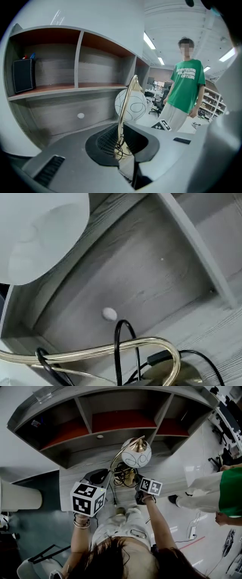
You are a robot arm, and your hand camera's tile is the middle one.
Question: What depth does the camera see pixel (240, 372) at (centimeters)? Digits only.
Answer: 9.6

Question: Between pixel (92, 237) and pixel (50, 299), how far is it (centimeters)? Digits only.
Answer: 25.9

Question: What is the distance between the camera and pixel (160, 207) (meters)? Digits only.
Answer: 0.281

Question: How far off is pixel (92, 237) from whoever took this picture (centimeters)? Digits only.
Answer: 33.5

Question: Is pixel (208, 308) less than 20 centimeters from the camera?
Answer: no

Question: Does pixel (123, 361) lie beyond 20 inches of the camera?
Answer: no

